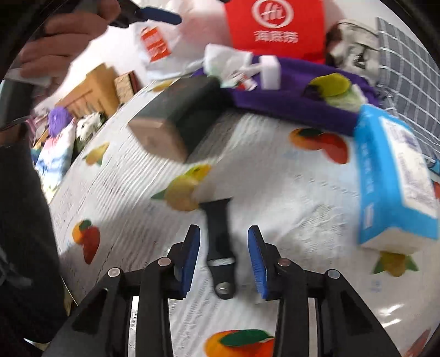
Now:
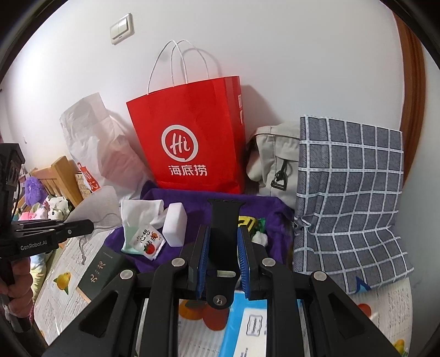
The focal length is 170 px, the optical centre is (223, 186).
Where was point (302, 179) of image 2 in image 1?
[383, 56]
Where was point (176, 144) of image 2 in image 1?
[270, 12]
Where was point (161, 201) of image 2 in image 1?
[251, 53]
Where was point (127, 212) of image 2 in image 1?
[216, 53]
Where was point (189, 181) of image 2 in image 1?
[273, 48]
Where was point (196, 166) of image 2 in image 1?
[286, 33]
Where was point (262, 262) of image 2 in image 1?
on the gripper
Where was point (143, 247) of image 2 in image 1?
[234, 83]
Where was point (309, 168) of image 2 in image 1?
[388, 49]
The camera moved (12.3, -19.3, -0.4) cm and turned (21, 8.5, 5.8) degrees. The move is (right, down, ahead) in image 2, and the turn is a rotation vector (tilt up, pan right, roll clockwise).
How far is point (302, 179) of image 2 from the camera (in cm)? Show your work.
Same point in image 1: (383, 56)
Lens distortion: too large to triangulate
Depth ≈ 25.2 cm
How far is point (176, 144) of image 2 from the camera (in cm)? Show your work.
Same point in image 1: (270, 12)
Lens distortion: too large to triangulate
Depth ≈ 33.8 cm
